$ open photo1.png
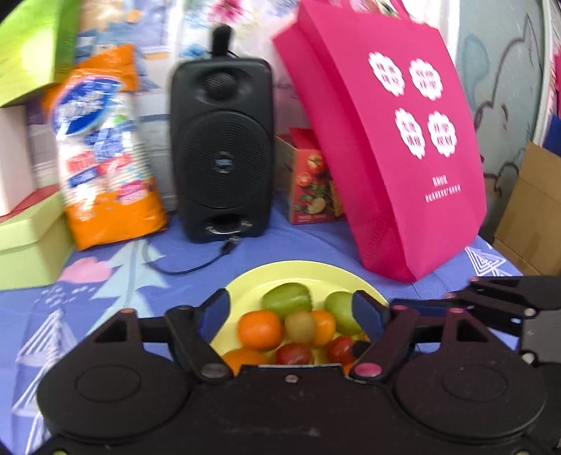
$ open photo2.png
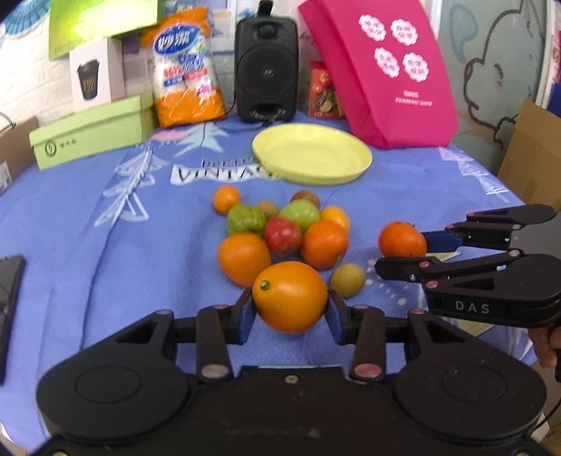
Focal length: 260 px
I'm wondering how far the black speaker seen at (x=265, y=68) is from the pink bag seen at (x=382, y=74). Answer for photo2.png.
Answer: 0.230 m
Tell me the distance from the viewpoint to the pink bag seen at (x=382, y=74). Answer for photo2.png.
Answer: 0.426 m
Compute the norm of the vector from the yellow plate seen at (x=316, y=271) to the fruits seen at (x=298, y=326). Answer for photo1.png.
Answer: 0.094 m
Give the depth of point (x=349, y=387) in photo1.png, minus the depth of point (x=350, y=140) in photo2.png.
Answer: -0.374 m
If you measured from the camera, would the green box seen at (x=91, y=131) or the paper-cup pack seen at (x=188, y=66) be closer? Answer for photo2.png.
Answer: The green box
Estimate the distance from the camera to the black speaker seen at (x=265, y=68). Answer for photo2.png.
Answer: 0.433 m
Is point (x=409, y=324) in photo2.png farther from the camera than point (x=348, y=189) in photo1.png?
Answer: No
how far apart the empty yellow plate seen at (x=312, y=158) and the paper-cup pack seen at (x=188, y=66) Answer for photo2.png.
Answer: 0.331 m
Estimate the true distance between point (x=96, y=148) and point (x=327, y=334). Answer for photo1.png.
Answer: 0.343 m
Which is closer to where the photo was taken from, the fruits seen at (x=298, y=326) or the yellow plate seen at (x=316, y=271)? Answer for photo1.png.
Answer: The fruits
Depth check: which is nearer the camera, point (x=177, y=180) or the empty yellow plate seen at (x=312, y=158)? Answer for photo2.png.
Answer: Point (x=177, y=180)
